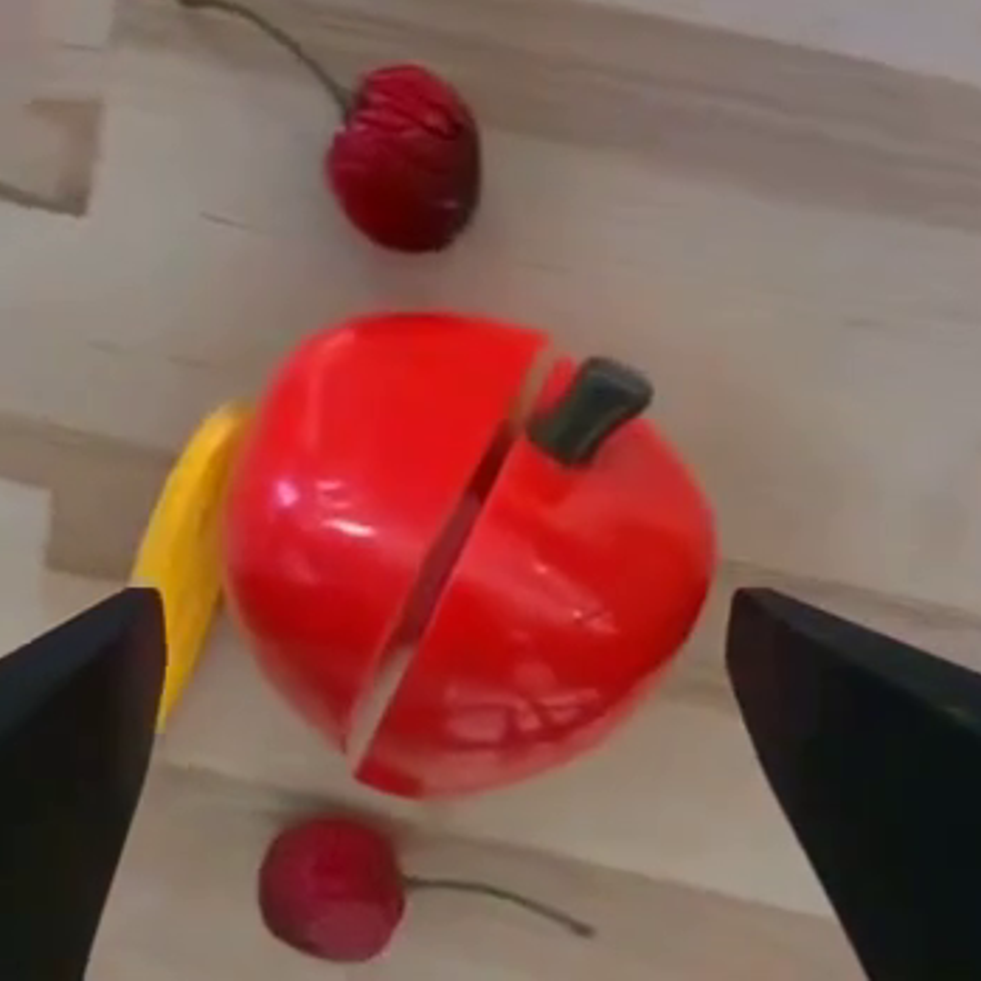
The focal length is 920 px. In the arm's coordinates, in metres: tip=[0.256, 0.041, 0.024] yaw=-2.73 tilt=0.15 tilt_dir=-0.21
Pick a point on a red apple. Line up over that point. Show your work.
Red apple: pixel (459, 543)
Where the gripper would land: (474, 627)
Offset right in the picture: about -0.002 m
Offset up in the picture: about 0.014 m
Picture right, in the arm's axes = (cos(yaw), sin(yaw)) = (cos(-2.73), sin(-2.73)) = (-0.916, -0.400)
Picture up, in the arm's axes = (-sin(yaw), cos(yaw)) = (0.400, -0.916)
Move = offset right * picture right + offset up * picture up = -0.002 * (-0.916, -0.400) + 0.014 * (0.400, -0.916) = (0.007, -0.012) m
Goal = tip + move = (0.256, 0.041) + (0.007, -0.012) = (0.263, 0.029) m
Distance to move = sqrt(0.007^2 + (-0.012)^2) = 0.014 m
Lined up already (within 0.02 m)? 0.014 < 0.02, so yes
